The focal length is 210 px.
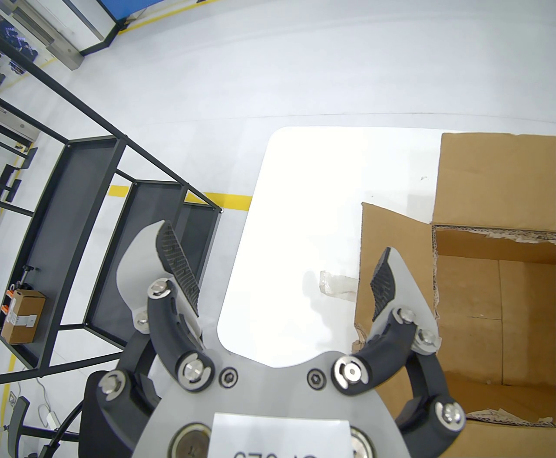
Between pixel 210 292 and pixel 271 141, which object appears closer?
pixel 271 141

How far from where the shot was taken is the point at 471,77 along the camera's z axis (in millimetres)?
1079

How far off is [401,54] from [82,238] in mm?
1950

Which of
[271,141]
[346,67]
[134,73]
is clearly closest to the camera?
[271,141]

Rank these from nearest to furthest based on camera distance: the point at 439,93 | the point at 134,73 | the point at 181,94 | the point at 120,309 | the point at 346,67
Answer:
1. the point at 120,309
2. the point at 439,93
3. the point at 346,67
4. the point at 181,94
5. the point at 134,73

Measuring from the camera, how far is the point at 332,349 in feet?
1.316

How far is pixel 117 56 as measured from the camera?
2278mm

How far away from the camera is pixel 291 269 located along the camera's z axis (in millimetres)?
467

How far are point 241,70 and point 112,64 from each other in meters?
1.869

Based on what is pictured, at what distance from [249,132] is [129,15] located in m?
2.918

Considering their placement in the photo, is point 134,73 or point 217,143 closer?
point 217,143

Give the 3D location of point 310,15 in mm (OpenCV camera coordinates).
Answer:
(336, -1781, 1585)

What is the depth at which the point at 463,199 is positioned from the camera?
0.256 meters

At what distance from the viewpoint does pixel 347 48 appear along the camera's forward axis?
138.3 cm

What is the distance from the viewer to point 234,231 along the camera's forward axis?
4.024 ft

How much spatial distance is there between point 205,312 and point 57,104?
3.349 metres

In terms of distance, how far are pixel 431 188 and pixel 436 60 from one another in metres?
1.397

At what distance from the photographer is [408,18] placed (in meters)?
1.320

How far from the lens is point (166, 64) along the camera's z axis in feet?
6.263

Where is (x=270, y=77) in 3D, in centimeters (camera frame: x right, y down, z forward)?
(0.6, -114.2, 149.3)

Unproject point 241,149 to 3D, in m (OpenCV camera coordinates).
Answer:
(-0.184, -0.550, 1.370)

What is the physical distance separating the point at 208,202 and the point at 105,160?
528 mm

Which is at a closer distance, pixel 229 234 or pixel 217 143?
pixel 229 234
